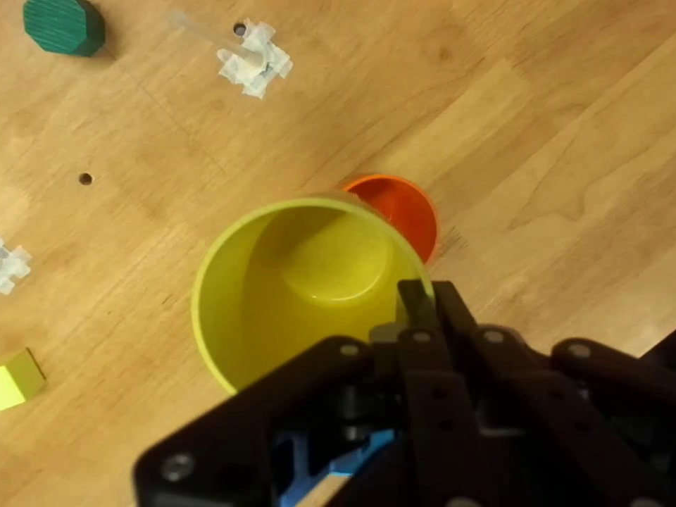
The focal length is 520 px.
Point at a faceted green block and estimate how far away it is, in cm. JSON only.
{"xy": [62, 26], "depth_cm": 32.3}
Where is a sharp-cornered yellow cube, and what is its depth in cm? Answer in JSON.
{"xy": [9, 382], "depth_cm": 40.0}
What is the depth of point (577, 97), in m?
0.41
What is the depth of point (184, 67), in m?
0.37
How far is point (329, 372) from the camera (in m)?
0.11
